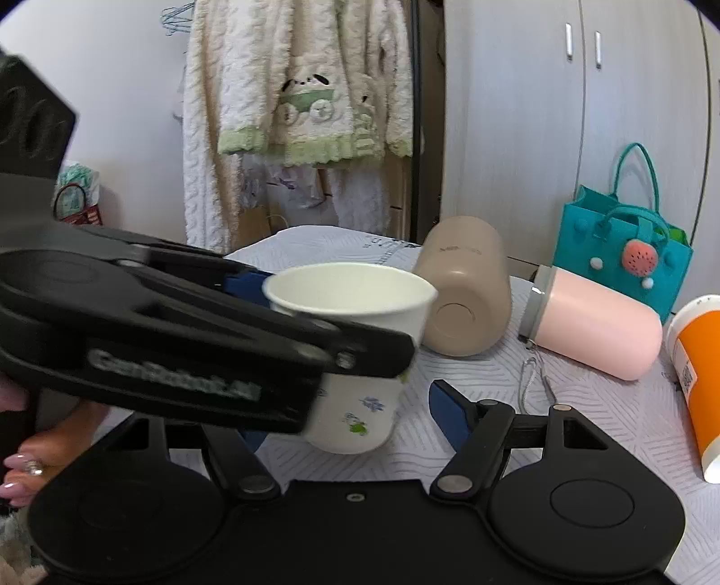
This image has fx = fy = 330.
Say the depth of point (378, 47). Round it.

Roughly 61 centimeters from the viewpoint.

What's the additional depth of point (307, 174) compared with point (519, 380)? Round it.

92 centimeters farther.

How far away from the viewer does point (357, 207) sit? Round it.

Its depth is about 96 centimeters.

